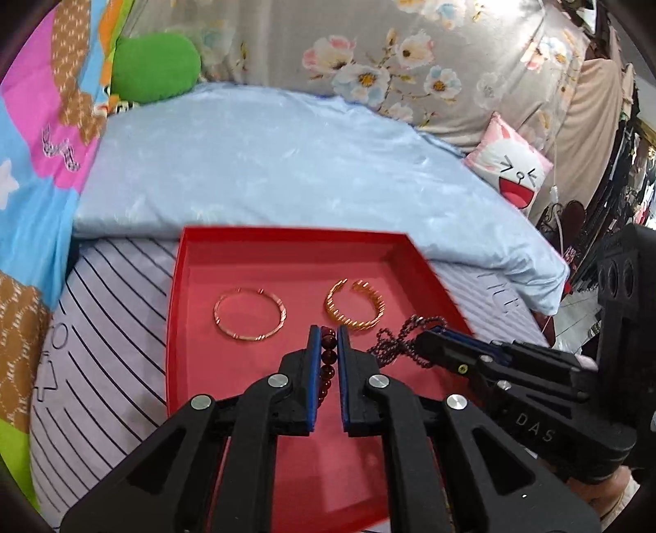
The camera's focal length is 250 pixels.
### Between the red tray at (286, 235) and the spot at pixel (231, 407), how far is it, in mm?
around 181 mm

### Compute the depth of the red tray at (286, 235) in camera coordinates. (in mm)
around 234 mm

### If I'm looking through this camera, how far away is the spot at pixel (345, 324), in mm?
around 227 mm

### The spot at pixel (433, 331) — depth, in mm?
around 146 mm

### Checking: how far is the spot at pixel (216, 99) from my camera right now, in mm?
around 557 mm

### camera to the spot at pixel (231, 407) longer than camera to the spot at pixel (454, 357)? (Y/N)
N

